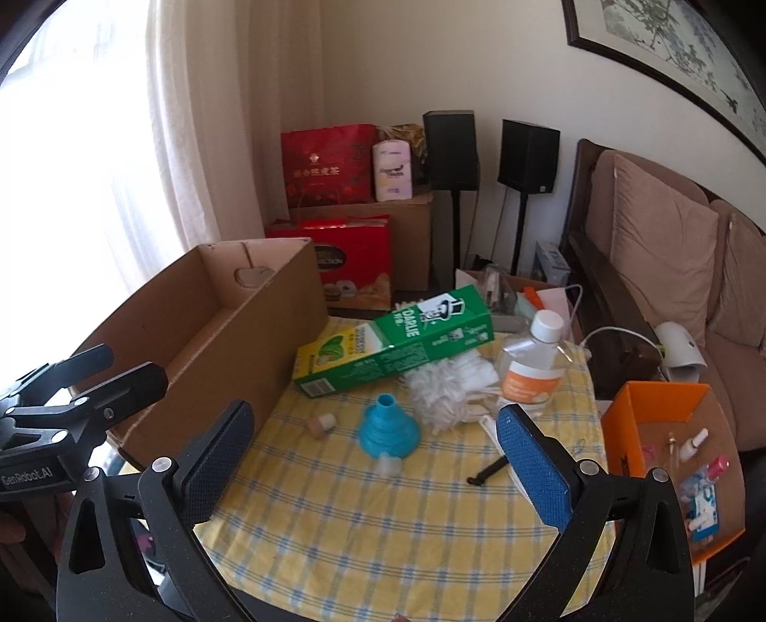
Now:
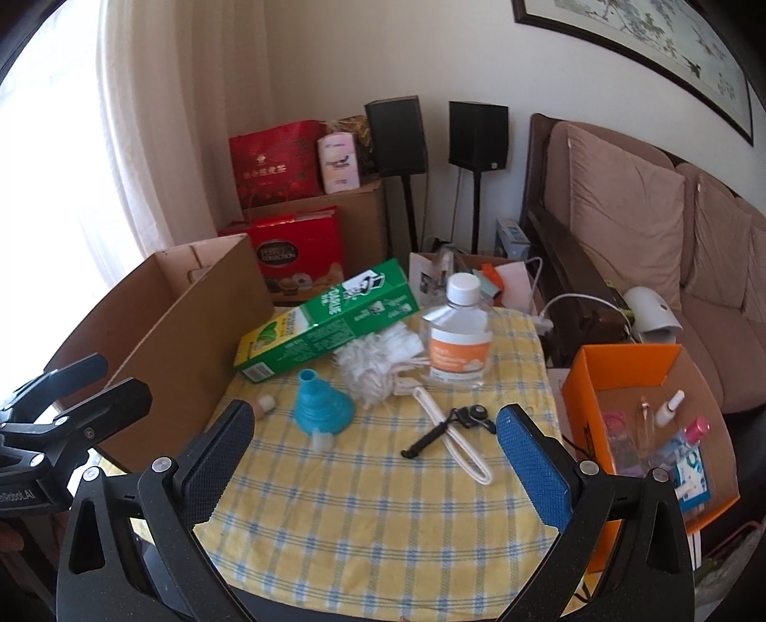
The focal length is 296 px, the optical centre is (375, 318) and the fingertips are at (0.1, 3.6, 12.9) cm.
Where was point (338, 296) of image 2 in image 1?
[413, 317]
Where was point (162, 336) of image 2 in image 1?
[222, 345]
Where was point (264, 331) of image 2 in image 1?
[327, 345]
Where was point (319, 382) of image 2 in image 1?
[395, 407]
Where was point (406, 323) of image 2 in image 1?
[480, 351]
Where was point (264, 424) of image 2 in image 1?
[324, 443]
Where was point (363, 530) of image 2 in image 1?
[430, 555]
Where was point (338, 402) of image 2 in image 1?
[409, 427]
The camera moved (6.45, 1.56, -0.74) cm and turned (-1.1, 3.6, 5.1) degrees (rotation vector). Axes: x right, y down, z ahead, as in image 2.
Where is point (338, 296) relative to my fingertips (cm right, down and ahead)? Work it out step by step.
Match in image 1: (413, 317)
Lens distortion: small
Corrected for the turn = (413, 317) rotated by (1.1, -3.6, -5.1) degrees = (394, 309)
Parallax in x = 394 - 338 = 56 px
Pixels from centre = 394 - 375 = 19 px
Depth = (focal length · move right - pixels from centre · move ahead) / parallax = (296 · 6.45 - 19 · (-0.74)) / 56 = (1909.2 - (-14.06)) / 56 = 1923.26 / 56 = 34.3 cm
Right of the camera = (x - centre x) · depth / focal length = (338 - 375) · 34.3 / 296 = -4.3 cm
Down from the camera = (y - centre y) · depth / focal length = (296 - 318) · 34.3 / 296 = -2.5 cm
From the fingertips = (right, down, depth) - fingertips = (-4.3, -2.5, 34.3) - (0.1, 3.6, 12.9) = (-4.4, -6.1, 21.4) cm
Would the fingertips close on that exact spot? no
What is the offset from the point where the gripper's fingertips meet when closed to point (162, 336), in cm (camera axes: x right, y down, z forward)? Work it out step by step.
Match in image 1: (222, 345)
Lens distortion: too large to triangulate
Estimated depth ≈ 24.3 cm
Right of the camera ≈ -21.7 cm
Down from the camera ≈ 1.8 cm
From the fingertips = (right, down, depth) - fingertips = (-21.7, 1.8, 24.3) - (0.1, 3.6, 12.9) = (-21.8, -1.8, 11.4) cm
Would the fingertips close on that exact spot? no
